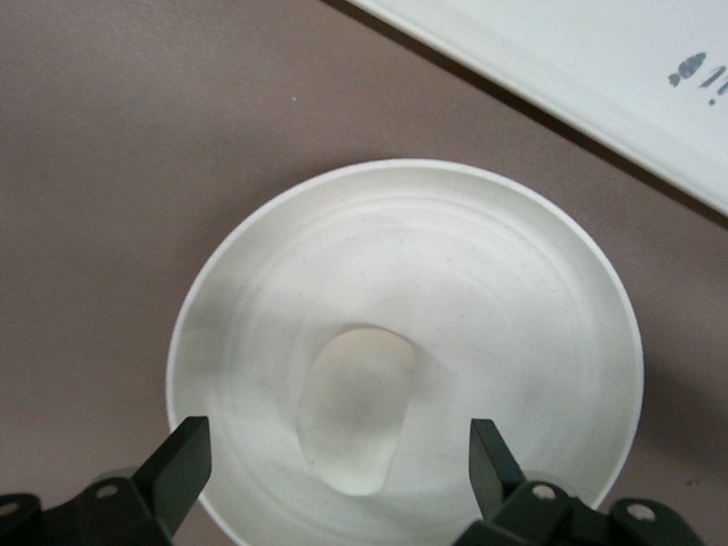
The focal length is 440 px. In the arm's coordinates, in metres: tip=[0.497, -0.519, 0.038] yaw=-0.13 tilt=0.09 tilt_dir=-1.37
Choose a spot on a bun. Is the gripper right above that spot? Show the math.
Bun: pixel (355, 407)
Going straight down, the gripper lands at: (341, 414)
Gap right in the picture ≈ 0.006 m
Gap up in the picture ≈ 0.003 m
Picture right, in the arm's axes = (cos(yaw), sin(yaw)) = (cos(-0.13), sin(-0.13)) = (0.992, -0.130)
Picture up, in the arm's axes = (-sin(yaw), cos(yaw)) = (0.130, 0.992)
Move = gap right × picture right + gap up × picture up = 0.006 × (0.992, -0.130) + 0.003 × (0.130, 0.992) = (0.006, 0.002) m
Goal = tip + move = (0.497, -0.519) + (0.006, 0.002) = (0.503, -0.517) m
Distance to move = √(0.006² + 0.002²) = 0.006 m
Lined up (within 0.02 m)? 0.006 < 0.02, so yes
